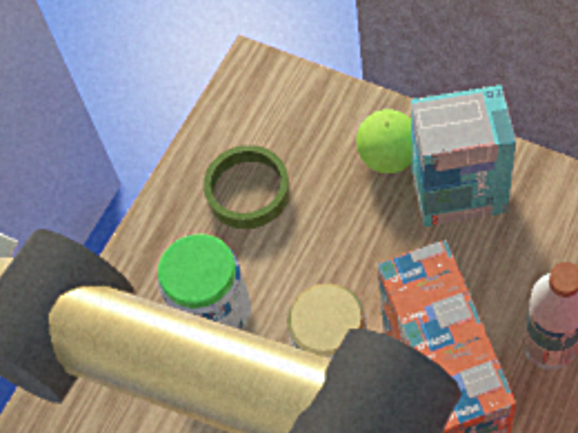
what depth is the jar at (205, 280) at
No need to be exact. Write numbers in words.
four feet
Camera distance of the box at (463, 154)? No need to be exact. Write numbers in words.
four feet
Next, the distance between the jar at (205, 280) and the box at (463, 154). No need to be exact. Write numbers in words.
one foot
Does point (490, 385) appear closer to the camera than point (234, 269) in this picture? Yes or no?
yes
